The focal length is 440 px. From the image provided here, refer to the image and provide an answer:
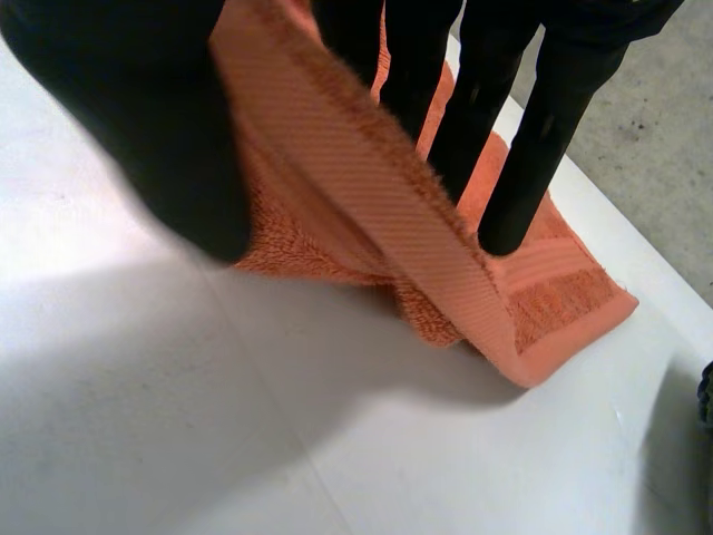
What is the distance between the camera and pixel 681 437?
0.792 ft

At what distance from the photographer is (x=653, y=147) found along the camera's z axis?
506 millimetres

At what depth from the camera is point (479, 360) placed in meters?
0.20

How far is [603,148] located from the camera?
21.33 inches

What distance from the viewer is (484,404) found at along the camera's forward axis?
0.605 ft
